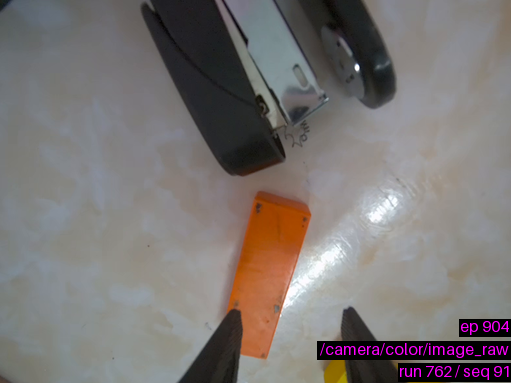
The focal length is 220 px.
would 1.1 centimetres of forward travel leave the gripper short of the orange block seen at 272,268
yes
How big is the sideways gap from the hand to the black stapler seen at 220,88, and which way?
2.5 centimetres left or so.
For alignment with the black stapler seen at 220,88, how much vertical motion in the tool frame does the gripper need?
Roughly 8.5 centimetres up.
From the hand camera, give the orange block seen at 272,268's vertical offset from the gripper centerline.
About 0.7 centimetres up.
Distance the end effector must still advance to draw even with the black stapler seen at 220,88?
Roughly 2.4 centimetres.
